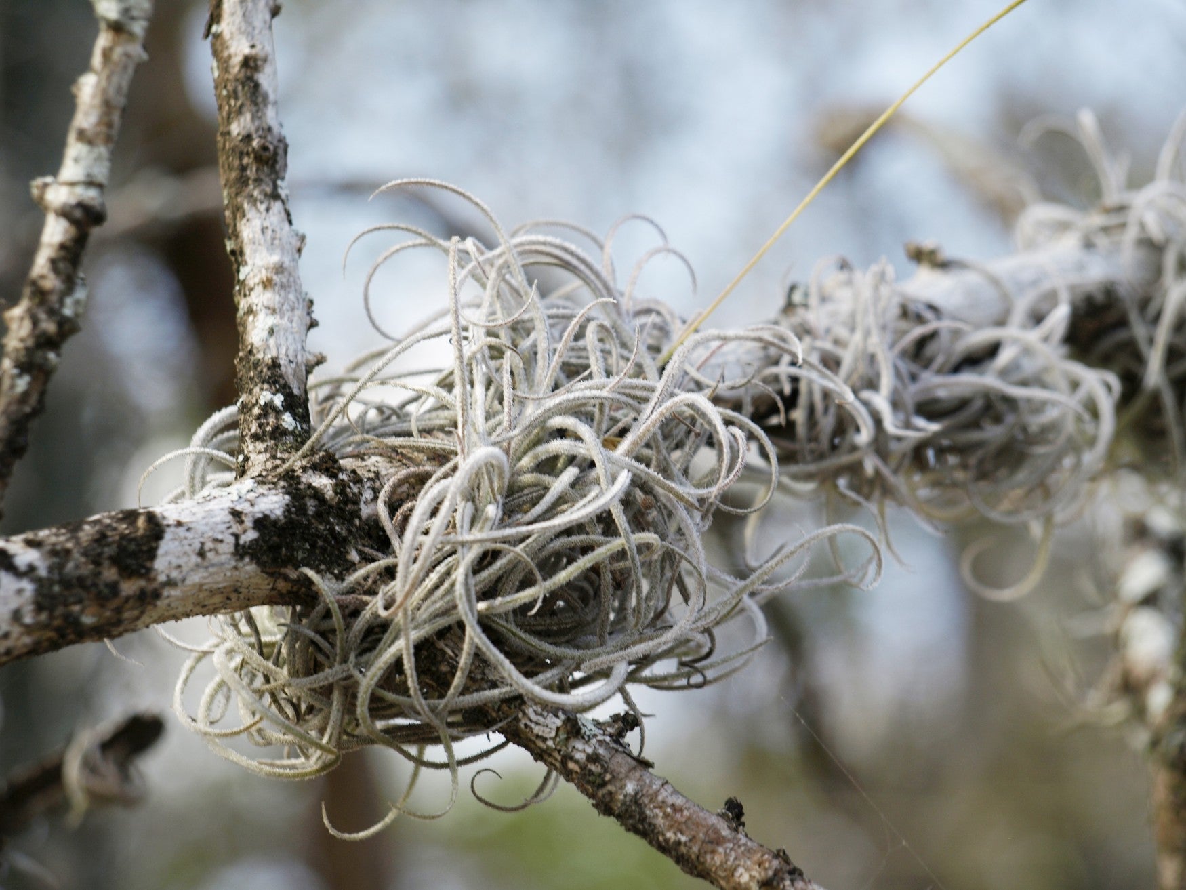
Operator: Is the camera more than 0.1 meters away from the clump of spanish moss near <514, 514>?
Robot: yep
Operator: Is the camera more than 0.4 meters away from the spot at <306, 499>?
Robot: nope
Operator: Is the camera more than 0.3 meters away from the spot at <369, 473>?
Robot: nope
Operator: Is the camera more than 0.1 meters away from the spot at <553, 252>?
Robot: yep
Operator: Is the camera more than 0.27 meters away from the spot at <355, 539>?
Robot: nope
